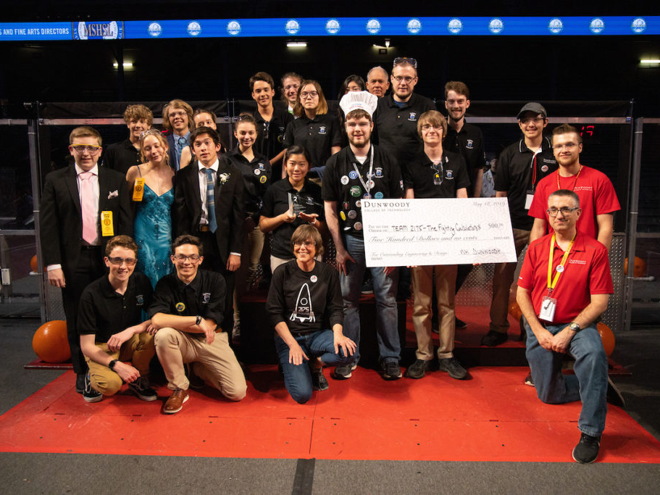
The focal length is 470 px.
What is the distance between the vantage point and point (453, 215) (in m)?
4.01

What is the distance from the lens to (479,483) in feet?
9.12

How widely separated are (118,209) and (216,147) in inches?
37.4

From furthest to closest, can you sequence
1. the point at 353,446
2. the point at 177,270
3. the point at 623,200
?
the point at 623,200 → the point at 177,270 → the point at 353,446

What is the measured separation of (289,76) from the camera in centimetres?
499

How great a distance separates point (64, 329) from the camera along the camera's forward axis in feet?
15.4

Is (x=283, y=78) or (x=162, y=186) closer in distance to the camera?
(x=162, y=186)

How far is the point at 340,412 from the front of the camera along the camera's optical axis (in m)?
3.64

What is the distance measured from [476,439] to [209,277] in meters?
2.36

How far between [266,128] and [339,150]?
0.92 meters

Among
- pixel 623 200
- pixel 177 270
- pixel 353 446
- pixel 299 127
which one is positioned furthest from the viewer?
pixel 623 200

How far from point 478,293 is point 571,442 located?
2816 millimetres

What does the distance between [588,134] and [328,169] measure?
3.75 metres

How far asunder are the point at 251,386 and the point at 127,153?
2.41m

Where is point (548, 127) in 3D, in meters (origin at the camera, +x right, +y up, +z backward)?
(2.77, 1.52, -5.95)

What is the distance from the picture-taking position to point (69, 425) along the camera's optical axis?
11.5 feet

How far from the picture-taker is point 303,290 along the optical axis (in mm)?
3872

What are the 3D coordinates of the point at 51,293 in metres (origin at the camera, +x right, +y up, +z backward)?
(-3.34, -0.55, -5.74)

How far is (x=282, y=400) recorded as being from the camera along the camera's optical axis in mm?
3858

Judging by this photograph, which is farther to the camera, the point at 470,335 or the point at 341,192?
the point at 470,335

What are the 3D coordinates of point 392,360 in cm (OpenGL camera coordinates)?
(55, -99, -414)

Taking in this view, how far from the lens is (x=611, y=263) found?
17.8 feet

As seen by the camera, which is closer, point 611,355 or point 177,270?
point 177,270
